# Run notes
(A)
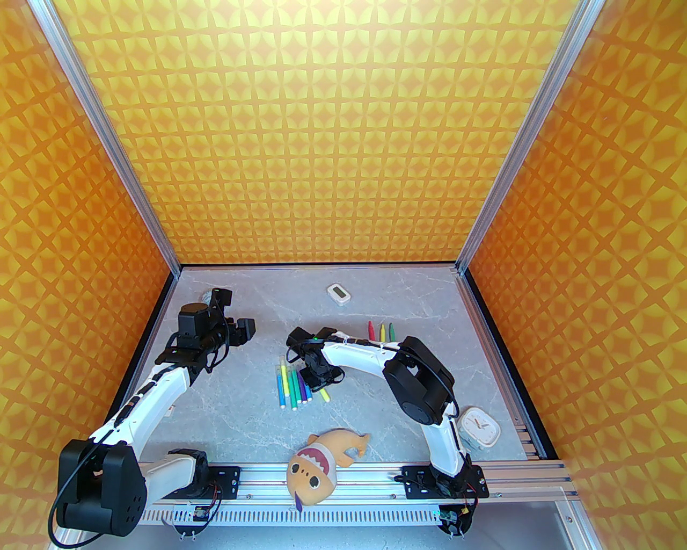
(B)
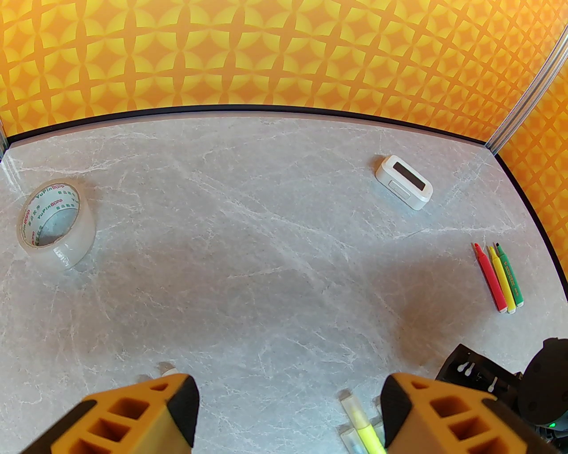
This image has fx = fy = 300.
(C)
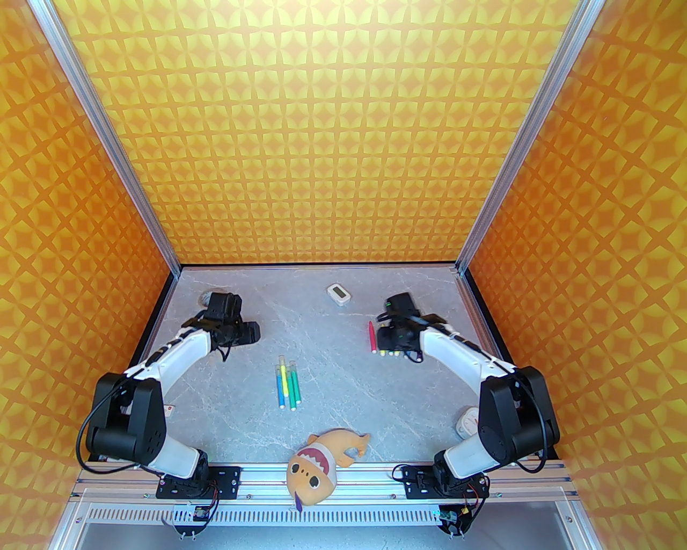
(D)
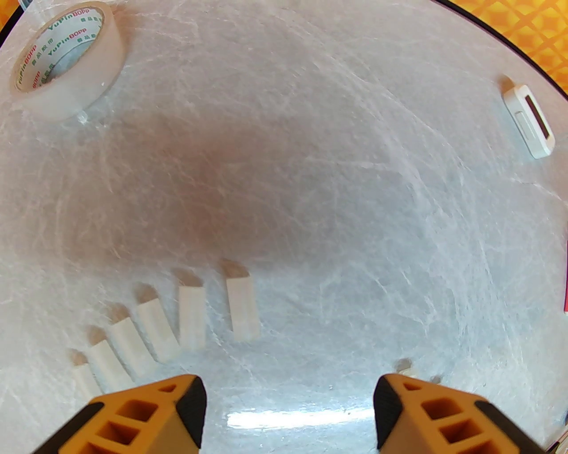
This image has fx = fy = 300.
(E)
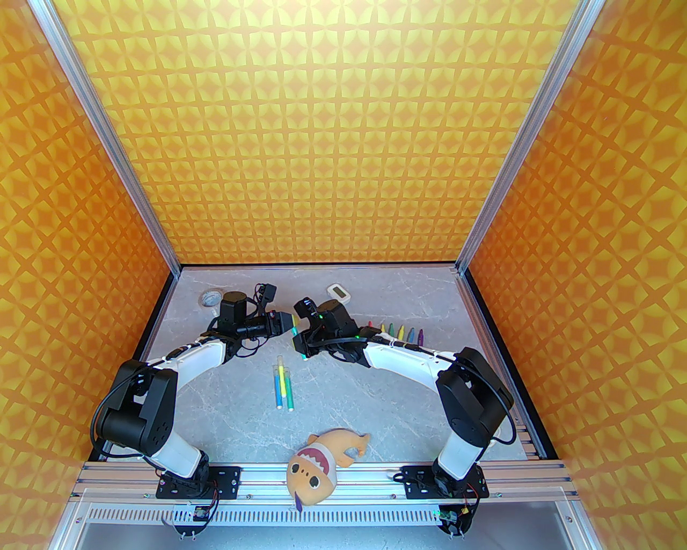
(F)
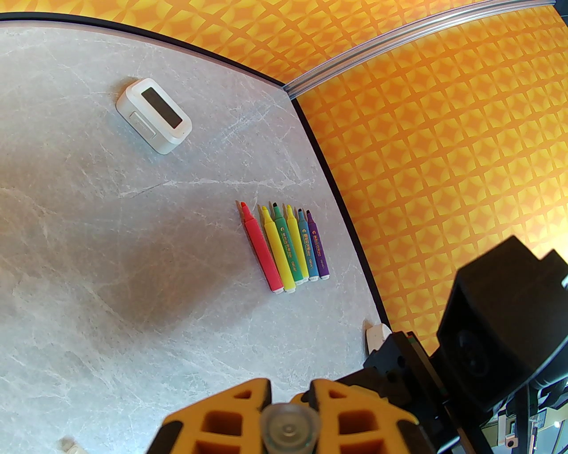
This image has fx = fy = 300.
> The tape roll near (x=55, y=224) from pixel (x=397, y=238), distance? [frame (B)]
42.9 cm
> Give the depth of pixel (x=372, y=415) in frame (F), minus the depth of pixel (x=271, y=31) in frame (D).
-12.6 cm
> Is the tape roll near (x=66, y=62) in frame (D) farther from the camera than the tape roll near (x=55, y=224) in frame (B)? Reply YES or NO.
NO
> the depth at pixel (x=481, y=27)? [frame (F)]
46.0 cm
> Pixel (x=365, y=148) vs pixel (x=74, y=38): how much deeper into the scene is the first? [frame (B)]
21.3 cm
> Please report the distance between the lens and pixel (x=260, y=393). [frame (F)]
7.7 cm
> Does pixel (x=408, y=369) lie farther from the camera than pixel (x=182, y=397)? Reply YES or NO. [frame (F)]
NO
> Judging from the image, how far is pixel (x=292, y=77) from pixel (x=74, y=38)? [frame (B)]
35.6 cm
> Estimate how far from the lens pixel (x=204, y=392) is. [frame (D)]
9.1 cm
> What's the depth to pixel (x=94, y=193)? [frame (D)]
16.2 cm
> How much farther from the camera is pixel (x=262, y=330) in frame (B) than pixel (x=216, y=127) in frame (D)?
9.2 cm
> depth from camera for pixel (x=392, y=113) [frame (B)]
54.6 cm
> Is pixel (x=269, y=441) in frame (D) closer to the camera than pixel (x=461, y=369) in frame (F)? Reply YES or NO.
NO
